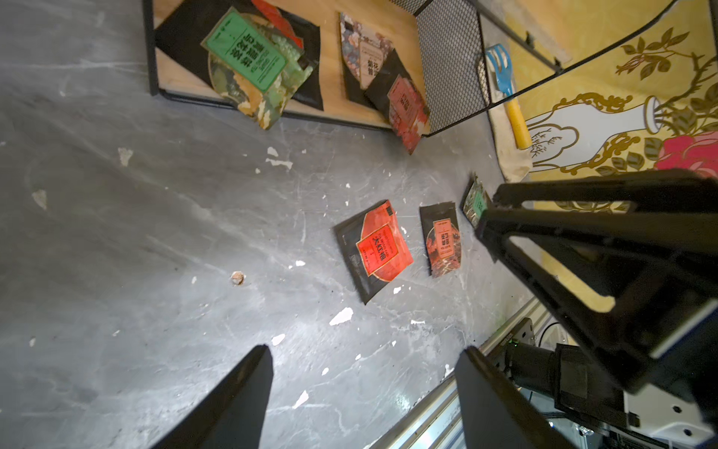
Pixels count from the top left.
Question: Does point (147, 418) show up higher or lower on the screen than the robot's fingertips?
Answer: In the image, point (147, 418) appears lower than the robot's fingertips.

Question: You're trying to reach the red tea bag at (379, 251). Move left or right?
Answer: The red tea bag at (379, 251)? right.

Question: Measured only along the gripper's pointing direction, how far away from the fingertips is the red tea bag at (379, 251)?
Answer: 6.7 in along the approach axis.

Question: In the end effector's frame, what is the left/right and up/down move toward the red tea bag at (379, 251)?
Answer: Move 0.8 in right and 2.7 in down.

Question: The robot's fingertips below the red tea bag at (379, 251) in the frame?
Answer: Yes.

